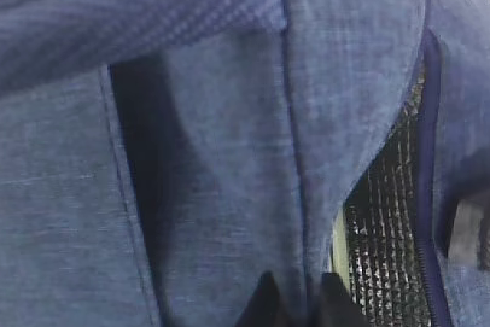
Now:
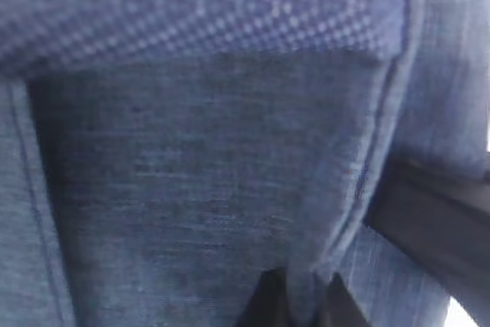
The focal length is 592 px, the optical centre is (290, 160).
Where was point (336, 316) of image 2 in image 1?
on the gripper
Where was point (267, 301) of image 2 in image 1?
on the gripper
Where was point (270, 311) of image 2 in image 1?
on the gripper
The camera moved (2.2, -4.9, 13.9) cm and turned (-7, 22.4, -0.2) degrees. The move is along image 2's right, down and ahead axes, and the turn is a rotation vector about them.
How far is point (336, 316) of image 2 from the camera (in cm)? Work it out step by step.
Match in image 1: it moves with the camera, so can't triangulate
Depth ≈ 9.7 cm
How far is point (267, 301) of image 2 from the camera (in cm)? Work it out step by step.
Match in image 1: it moves with the camera, so can't triangulate
Depth ≈ 10.2 cm
